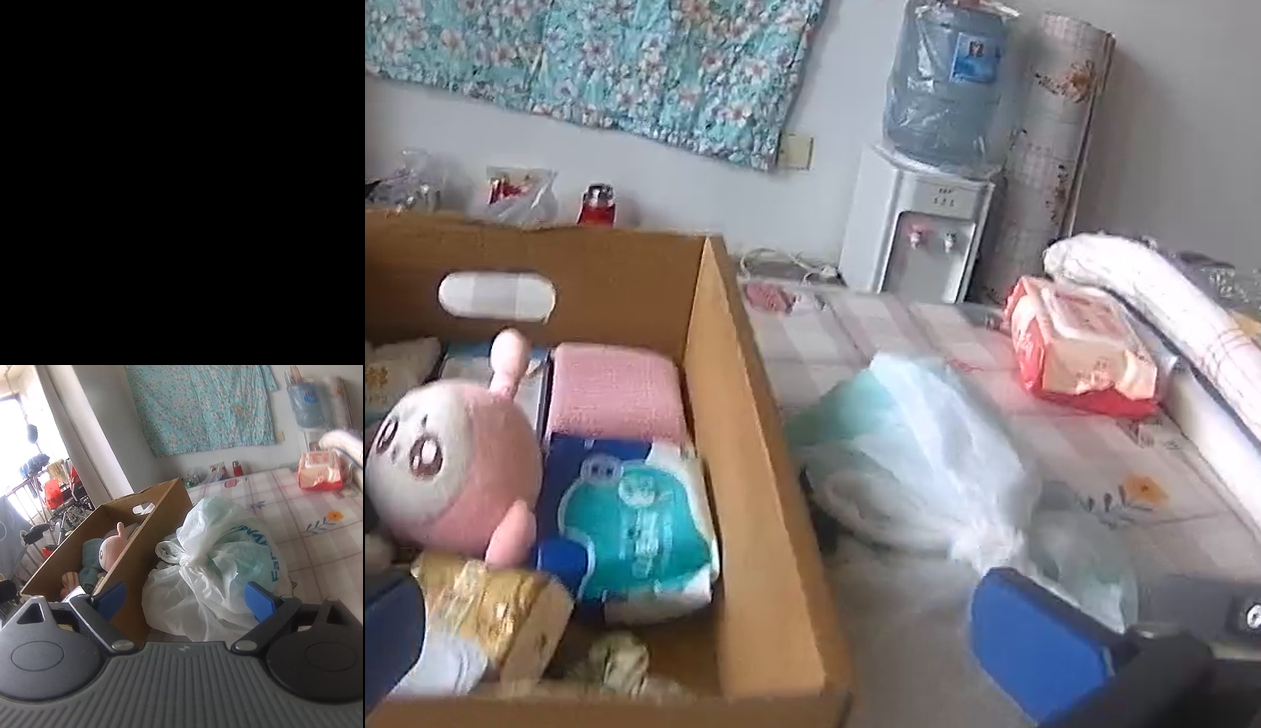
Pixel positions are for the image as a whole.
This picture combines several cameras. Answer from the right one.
The camera's distance to the blue tissue pack near (634,519) comes out to 0.40 meters.
From the lens, the pink plush toy near (456,460) is about 0.38 meters away.
Depth-wise, of the rolled blanket near (1258,400) and the pink folded towel near (619,389), the nearer is the pink folded towel.
The vector from the pink folded towel near (619,389) to the blue tissue pack near (634,519) has a length of 0.14 meters.
Comparing how far the red wipes pack near (1083,344) and the cardboard box near (759,389) are from the camera, the nearer is the cardboard box.
Seen from the camera, the gold packet near (494,610) lies at a depth of 0.33 meters.
The distance from the camera to point (1122,353) is 0.72 meters.
